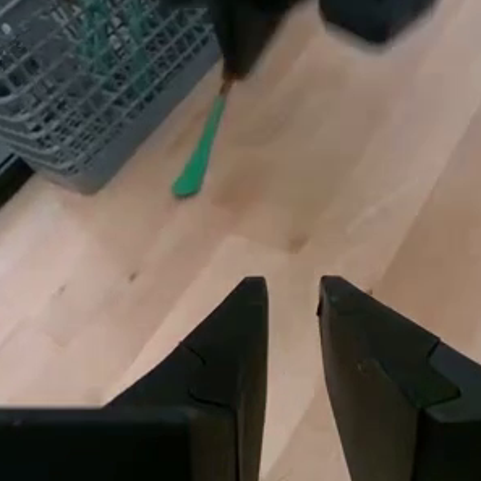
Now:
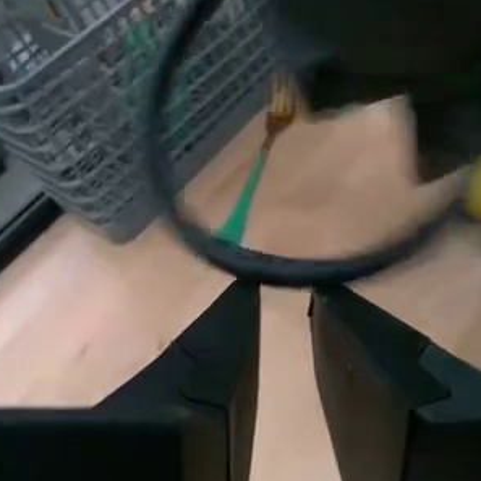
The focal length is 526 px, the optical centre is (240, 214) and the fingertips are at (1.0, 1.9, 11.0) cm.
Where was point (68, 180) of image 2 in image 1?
[34, 131]
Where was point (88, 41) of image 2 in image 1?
out of view
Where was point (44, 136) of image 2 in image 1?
[5, 87]
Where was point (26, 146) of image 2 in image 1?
out of view
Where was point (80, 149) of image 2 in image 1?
[41, 98]
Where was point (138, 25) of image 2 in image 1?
out of view
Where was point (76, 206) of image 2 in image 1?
[45, 159]
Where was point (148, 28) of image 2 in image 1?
out of view
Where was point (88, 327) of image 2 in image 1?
[61, 275]
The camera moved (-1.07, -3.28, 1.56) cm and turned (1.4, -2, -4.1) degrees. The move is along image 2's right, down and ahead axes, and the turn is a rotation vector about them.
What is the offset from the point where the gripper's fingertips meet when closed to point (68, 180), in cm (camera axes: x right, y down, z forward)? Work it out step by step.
In image 1: (34, 131)
Lens distortion: small
With the camera's turn undone = (34, 131) rotated by (-1.4, 2, 4.1) degrees = (61, 131)
Parallax in y = 131 - 180 = -49 px
Pixels from centre = 131 - 214 = -83 px
Depth = (focal length * move down - pixels from centre * move ahead) / parallax = (526 * (-3.28) - (-83) * 1.56) / (-49) = (-1725.28 - (-129.48)) / (-49) = -1595.8 / (-49) = 32.6 cm
Right of the camera = (x - centre x) * depth / focal length = (68 - 240) * 32.6 / 526 = -10.7 cm
Down from the camera = (y - centre y) * depth / focal length = (180 - 214) * 32.6 / 526 = -2.1 cm
From the fingertips = (right, down, depth) - fingertips = (-10.7, -2.1, 32.6) - (1.0, 1.9, 11.0) = (-11.7, -4.0, 21.6) cm
Between the fingers? no
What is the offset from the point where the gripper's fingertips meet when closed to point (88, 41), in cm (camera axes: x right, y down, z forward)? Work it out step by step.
In image 1: out of view, so can't triangulate
Depth by eye ≈ 30.1 cm
Right of the camera = (x - centre x) * depth / focal length = (88 - 240) * 30.1 / 526 = -8.7 cm
Down from the camera = (y - centre y) * depth / focal length = (41 - 214) * 30.1 / 526 = -9.9 cm
From the fingertips = (right, down, depth) - fingertips = (-8.7, -9.9, 30.1) - (1.0, 1.9, 11.0) = (-9.7, -11.8, 19.1) cm
Between the fingers? no
